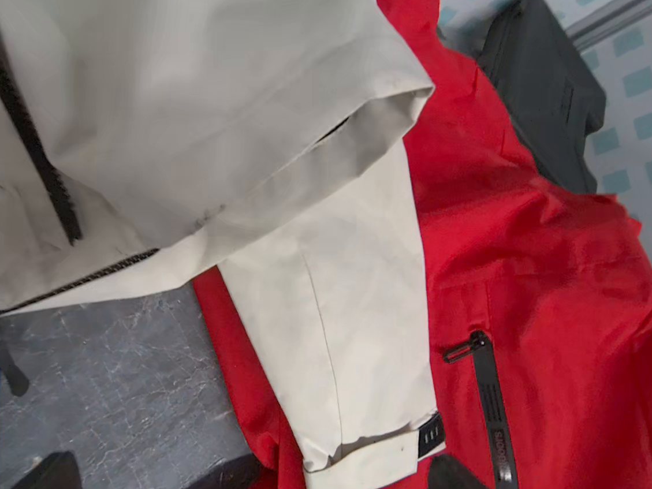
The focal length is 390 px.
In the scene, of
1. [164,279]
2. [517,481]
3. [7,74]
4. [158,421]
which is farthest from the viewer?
[517,481]

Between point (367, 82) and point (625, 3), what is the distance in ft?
2.156

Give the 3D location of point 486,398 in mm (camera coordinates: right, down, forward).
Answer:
(116, 108, 317)

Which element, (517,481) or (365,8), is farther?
(517,481)

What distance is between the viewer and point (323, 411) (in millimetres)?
231

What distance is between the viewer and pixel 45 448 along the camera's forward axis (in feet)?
0.597

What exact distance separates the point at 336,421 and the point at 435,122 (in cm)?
26.6

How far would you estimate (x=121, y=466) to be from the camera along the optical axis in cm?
20.5

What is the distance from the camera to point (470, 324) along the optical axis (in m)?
0.330

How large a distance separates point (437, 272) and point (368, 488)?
160 mm

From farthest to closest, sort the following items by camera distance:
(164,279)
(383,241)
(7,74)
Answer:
(383,241) > (164,279) > (7,74)

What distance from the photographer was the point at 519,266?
337 mm

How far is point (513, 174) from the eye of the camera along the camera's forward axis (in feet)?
1.208

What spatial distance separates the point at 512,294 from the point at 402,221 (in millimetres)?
111

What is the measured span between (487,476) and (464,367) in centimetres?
7.1

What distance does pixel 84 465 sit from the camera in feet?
0.630

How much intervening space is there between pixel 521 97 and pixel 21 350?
51.6 centimetres

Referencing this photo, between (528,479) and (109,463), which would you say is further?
(528,479)

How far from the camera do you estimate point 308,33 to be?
6.40 inches

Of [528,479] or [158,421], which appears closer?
[158,421]

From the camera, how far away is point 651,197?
0.642 metres

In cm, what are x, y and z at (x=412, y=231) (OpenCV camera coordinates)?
(5.7, -0.8, 29.2)

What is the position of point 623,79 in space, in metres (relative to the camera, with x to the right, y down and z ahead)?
(0.416, -0.220, 0.661)
